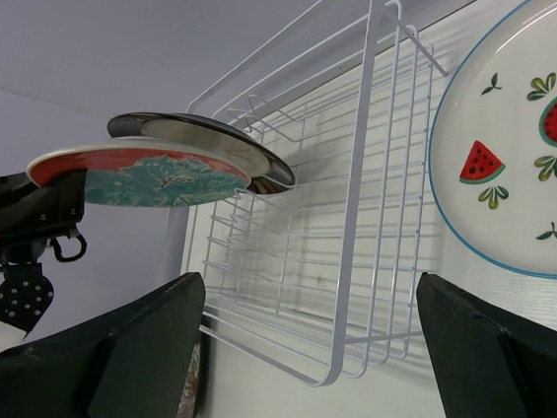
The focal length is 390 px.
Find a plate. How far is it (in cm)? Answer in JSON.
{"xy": [132, 172], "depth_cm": 39.7}
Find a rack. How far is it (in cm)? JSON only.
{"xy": [313, 268], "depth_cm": 45.9}
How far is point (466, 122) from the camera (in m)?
0.324
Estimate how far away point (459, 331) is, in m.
0.105
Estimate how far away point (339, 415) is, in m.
0.382
